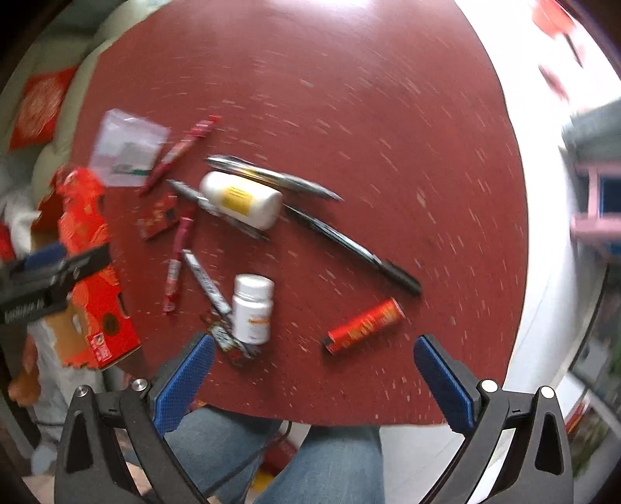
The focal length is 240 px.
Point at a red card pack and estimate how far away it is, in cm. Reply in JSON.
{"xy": [159, 216], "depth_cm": 24.8}
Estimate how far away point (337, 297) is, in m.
0.219
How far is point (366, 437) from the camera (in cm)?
29.5
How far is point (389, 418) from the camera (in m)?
0.230
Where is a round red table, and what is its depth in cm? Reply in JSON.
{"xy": [349, 97], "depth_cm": 18.2}
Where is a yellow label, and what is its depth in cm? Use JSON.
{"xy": [243, 199], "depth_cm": 18.5}
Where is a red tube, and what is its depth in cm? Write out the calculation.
Pixel: (365, 325)
Edge pixels: (325, 347), (400, 306)
Apparent size = √((400 − 325)² + (347 − 306)²) = 85 px
Real size ≈ 7.9 cm
Depth = focal length × real size ÷ apparent size = 240 × 7.9 ÷ 85 = 22.3 cm
